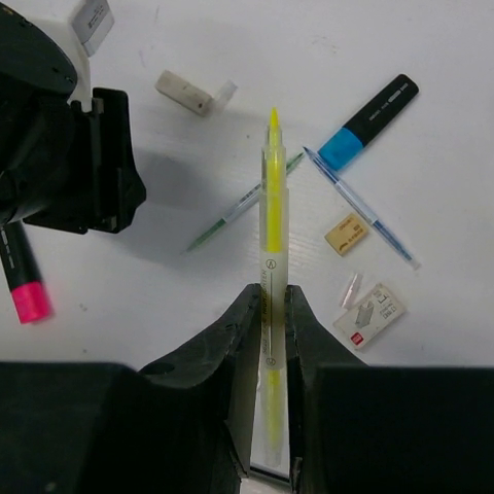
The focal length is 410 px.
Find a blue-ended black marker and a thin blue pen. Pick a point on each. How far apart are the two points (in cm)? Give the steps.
Blue-ended black marker: at (379, 112), depth ≈ 35.2 cm
Thin blue pen: at (347, 192), depth ≈ 36.0 cm
Difference in the image plane ≈ 7.5 cm
Depth difference = 36.0 - 35.2 = 0.8 cm
Straight-line distance = √(difference in the image plane² + depth difference²) = √(7.5² + 0.8²) = 7.5 cm
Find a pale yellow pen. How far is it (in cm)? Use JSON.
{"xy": [274, 198], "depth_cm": 13.3}
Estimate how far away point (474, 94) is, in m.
0.36
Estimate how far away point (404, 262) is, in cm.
35.0
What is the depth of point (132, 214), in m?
0.32
